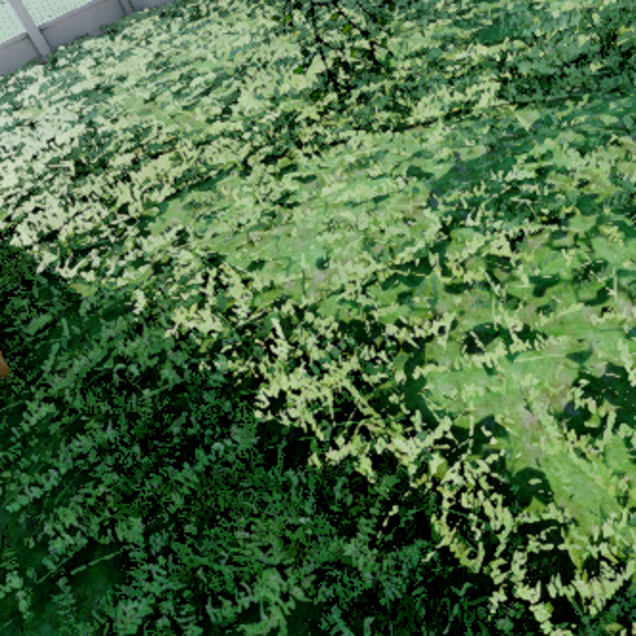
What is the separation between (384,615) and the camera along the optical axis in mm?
5426

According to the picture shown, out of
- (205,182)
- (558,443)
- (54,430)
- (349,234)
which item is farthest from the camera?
(205,182)

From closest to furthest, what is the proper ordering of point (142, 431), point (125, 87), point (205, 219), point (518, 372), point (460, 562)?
1. point (460, 562)
2. point (518, 372)
3. point (142, 431)
4. point (205, 219)
5. point (125, 87)

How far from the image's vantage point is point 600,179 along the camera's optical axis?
8320mm

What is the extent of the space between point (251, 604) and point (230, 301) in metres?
4.25

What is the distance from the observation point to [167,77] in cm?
1635

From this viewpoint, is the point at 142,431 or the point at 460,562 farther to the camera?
the point at 142,431

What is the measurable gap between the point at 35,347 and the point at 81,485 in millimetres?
3017

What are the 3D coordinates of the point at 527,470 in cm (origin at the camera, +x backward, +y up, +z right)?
(-591, -146, 204)

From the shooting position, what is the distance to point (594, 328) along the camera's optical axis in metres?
6.70

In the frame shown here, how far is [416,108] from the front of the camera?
11.1 meters

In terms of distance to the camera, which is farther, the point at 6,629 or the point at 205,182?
the point at 205,182

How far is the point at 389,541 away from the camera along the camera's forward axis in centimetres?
586

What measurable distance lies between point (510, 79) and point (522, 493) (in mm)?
7979

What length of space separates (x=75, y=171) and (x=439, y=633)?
1192 cm

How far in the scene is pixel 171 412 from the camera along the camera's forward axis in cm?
756

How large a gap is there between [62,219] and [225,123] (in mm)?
3851

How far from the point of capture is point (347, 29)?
12191mm

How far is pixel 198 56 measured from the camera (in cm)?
1731

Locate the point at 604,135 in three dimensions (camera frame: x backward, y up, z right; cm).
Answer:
(-899, 282, 441)

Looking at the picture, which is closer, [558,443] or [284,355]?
[558,443]

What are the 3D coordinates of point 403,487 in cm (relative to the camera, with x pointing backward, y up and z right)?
(-587, -159, 82)

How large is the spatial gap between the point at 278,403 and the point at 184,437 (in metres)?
1.13
